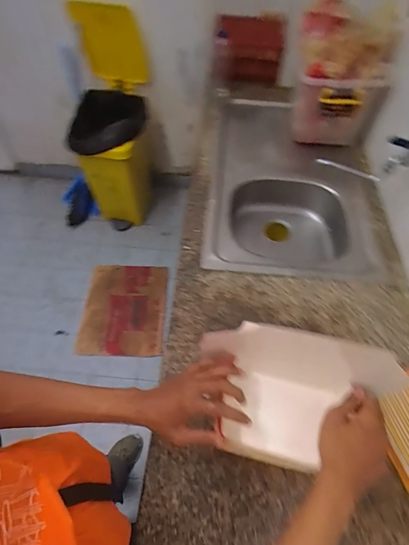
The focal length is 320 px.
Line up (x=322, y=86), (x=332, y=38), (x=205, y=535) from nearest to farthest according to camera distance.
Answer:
(x=205, y=535) → (x=322, y=86) → (x=332, y=38)

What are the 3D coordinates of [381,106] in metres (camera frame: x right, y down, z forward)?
(0.594, -0.557, 1.082)

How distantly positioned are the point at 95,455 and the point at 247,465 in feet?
0.917

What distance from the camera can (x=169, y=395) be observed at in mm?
457

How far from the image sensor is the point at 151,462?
1.906ft

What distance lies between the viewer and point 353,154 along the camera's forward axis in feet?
4.075

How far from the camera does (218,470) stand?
58.3cm

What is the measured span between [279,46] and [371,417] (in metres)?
1.778

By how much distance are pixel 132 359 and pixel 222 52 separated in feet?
5.237

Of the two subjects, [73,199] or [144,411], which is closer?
[144,411]

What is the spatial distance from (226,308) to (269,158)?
0.795 meters

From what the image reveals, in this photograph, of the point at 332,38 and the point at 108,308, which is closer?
the point at 332,38

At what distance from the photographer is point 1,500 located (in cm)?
31.2

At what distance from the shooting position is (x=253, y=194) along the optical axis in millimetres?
1145

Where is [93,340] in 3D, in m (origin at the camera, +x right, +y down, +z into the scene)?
(-0.579, 0.360, 1.650)

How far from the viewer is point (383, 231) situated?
1056mm

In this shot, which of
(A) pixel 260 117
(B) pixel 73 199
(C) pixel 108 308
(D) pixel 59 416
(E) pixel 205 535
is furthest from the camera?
(B) pixel 73 199

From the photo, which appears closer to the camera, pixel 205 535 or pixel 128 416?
pixel 128 416

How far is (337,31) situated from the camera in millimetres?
1150

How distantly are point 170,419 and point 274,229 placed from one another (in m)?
0.851

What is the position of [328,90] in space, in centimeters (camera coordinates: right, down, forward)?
(40.9, -60.1, 107.1)

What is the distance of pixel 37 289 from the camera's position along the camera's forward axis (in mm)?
1989

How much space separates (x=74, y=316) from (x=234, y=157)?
116.2cm
